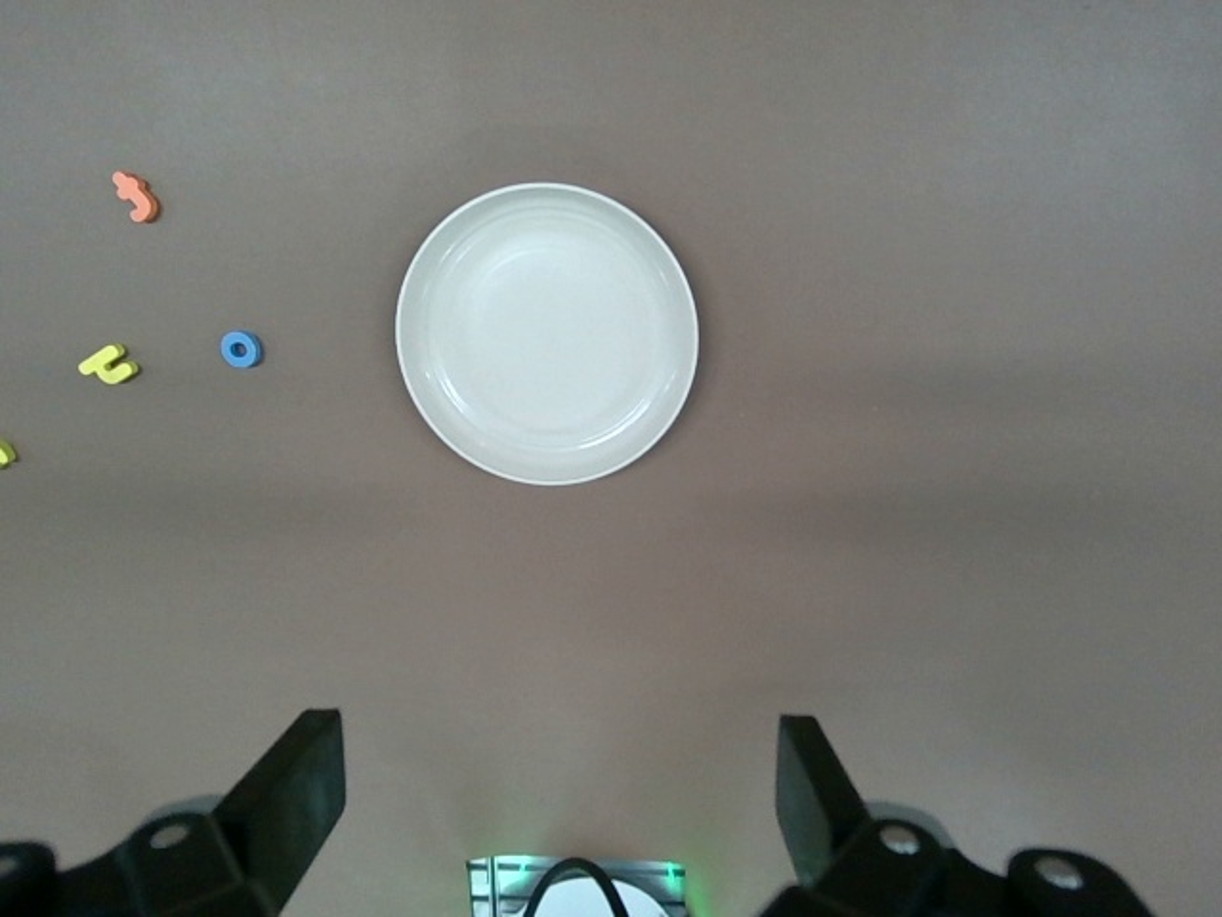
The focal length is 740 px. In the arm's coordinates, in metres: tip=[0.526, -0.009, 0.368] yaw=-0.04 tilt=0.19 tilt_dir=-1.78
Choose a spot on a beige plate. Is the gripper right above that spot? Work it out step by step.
Beige plate: pixel (548, 331)
Going straight down, the gripper lands at: (611, 387)
Gap right in the picture ~ -0.042 m
Gap up in the picture ~ 0.039 m
Picture right, in the arm's axes = (cos(yaw), sin(yaw)) = (cos(-0.04), sin(-0.04)) = (0.999, -0.040)
Picture up, in the arm's axes = (-sin(yaw), cos(yaw)) = (0.040, 0.999)
Move = gap right * picture right + gap up * picture up = -0.042 * (0.999, -0.040) + 0.039 * (0.040, 0.999) = (-0.040, 0.041) m
Target = tip + move = (0.526, -0.009) + (-0.040, 0.041) = (0.486, 0.032) m
Length of the move = sqrt((-0.040)**2 + 0.041**2) = 0.057 m
Lined up (within 0.02 m)? 0.057 >= 0.02, so no
